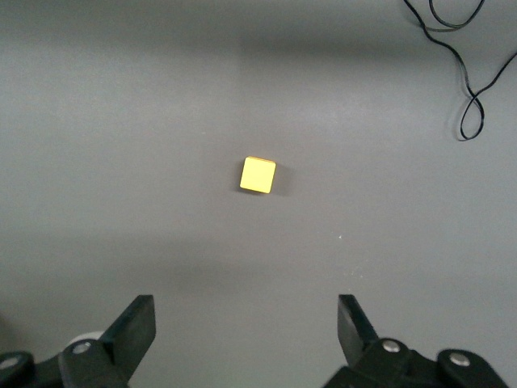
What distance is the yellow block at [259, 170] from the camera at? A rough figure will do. 20 in
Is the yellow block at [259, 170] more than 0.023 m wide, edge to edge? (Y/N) Y
